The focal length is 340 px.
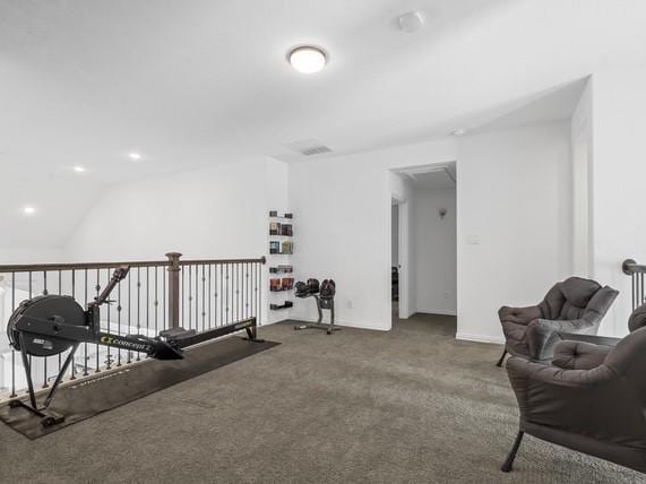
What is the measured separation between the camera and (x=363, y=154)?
5297 millimetres

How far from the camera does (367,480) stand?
171 cm

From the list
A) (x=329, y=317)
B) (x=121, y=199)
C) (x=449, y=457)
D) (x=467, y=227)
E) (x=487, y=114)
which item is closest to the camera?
(x=449, y=457)

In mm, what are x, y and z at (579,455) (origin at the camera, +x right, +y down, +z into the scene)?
(1467, 1217, 1903)

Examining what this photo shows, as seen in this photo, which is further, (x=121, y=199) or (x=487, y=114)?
(x=121, y=199)

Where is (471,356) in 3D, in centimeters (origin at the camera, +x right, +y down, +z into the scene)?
(165, 127, 371)

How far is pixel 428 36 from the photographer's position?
7.87 feet

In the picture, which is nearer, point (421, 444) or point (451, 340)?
point (421, 444)

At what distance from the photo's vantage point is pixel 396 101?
3475 mm

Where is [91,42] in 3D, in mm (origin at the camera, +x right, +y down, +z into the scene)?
(-1695, -1461, 2484)

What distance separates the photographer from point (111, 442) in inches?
81.2

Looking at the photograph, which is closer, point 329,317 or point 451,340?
point 451,340

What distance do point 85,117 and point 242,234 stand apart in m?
2.68

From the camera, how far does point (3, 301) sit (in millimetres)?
7889

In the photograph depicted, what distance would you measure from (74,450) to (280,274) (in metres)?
3.83

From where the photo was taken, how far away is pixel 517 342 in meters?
2.83

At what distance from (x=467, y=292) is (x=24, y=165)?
750cm

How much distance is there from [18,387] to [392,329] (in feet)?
30.0

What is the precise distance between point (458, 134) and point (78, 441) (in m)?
4.82

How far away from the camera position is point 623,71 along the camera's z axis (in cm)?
289

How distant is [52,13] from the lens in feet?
7.20

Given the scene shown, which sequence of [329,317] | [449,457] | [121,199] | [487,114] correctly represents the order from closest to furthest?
[449,457], [487,114], [329,317], [121,199]

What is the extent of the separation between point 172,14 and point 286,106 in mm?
1553
